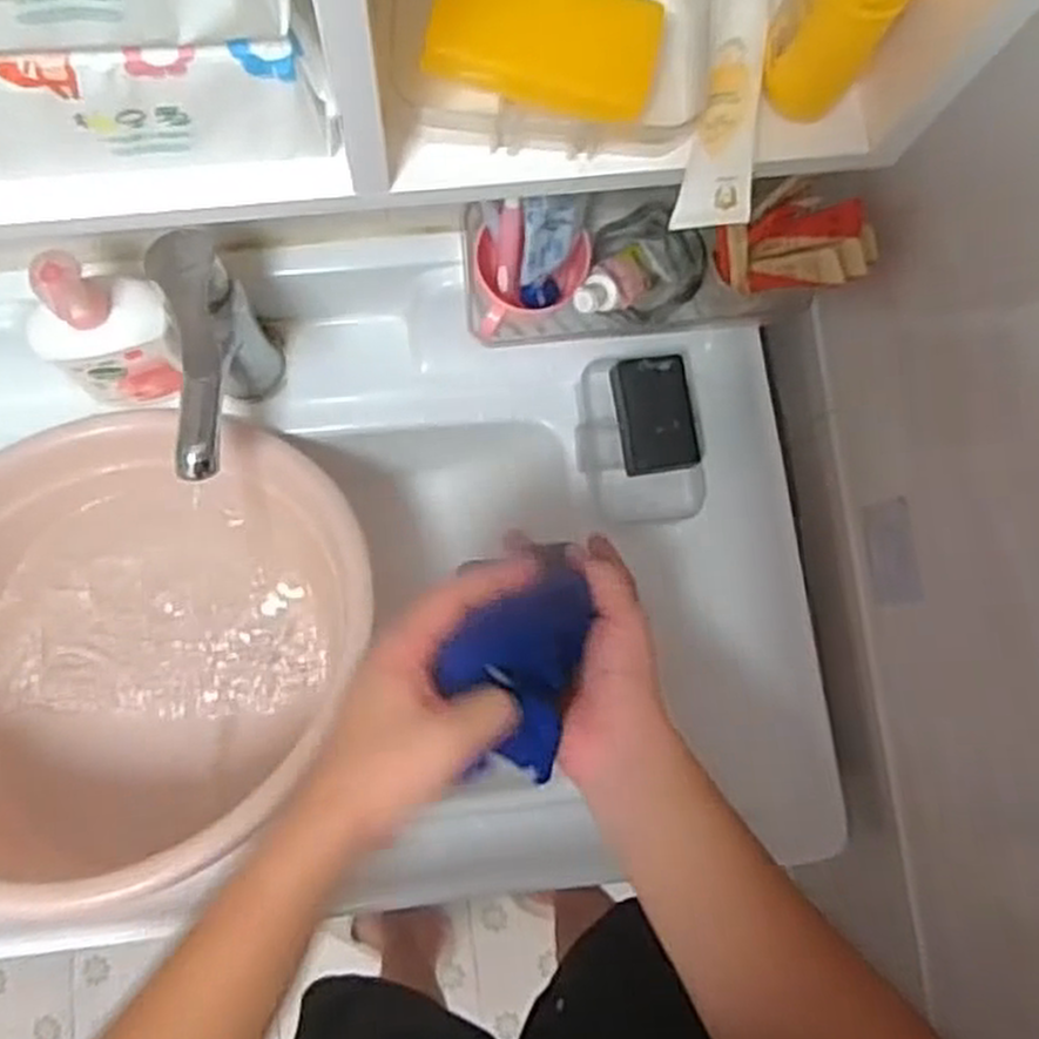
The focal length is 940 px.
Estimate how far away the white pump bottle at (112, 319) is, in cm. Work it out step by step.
Edge pixels: (33, 258), (176, 398)
Actual size ≈ 13.9 cm
Size in the image = √((176 - 33)² + (398 - 258)²) = 200 px
Distance = focal length · actual size / size in the image = 940 · 13.9 / 200 = 65.3 cm
